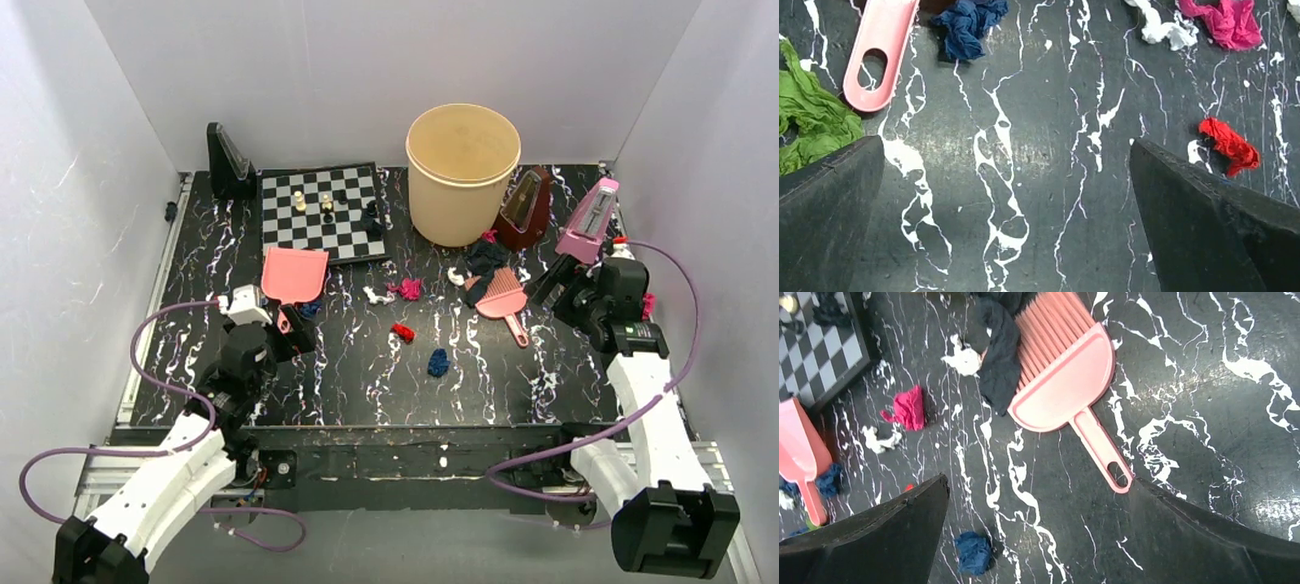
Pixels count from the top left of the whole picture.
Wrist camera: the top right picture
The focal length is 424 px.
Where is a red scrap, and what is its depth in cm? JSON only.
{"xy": [1230, 144], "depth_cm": 31.6}
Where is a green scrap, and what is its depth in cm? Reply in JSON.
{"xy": [806, 113], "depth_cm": 21.0}
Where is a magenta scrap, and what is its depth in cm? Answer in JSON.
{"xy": [1225, 16], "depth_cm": 33.9}
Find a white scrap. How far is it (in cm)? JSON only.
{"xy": [1157, 16], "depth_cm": 31.3}
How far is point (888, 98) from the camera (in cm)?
22.2
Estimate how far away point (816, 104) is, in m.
0.22
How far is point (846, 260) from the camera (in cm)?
11.8
